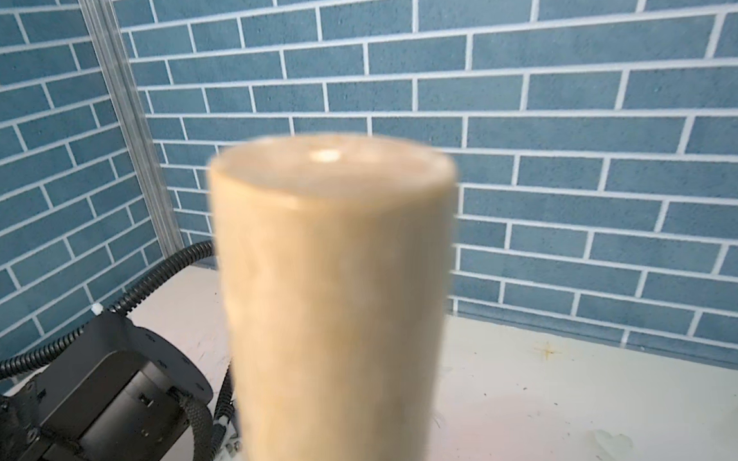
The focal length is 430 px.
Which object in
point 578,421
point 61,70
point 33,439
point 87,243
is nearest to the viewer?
point 33,439

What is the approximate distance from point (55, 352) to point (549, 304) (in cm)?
57.7

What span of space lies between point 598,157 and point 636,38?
0.110m

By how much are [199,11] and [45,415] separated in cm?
61.1

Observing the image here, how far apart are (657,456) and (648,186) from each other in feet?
0.866

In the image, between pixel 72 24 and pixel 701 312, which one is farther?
pixel 72 24

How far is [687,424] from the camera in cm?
45.3

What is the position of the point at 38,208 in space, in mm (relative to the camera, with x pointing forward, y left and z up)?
(619, 503, 30)

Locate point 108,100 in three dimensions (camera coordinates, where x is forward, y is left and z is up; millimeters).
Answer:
(723, 444, 203)

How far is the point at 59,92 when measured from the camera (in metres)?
0.646

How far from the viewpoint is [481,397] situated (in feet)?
1.616

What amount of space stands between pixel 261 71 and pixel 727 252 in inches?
23.80

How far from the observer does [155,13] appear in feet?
2.200

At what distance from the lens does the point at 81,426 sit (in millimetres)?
169

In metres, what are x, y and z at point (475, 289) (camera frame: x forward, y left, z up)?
(0.643, -0.151, -0.083)

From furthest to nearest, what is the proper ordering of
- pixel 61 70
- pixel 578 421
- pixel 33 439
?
pixel 61 70 > pixel 578 421 > pixel 33 439

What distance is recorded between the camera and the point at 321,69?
0.607m

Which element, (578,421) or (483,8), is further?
(483,8)

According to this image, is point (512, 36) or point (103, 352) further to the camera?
point (512, 36)

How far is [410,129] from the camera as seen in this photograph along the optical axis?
59.1 cm

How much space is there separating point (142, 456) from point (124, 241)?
671mm

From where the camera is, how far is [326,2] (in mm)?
570

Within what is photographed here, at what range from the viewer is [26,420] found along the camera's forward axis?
0.162 m
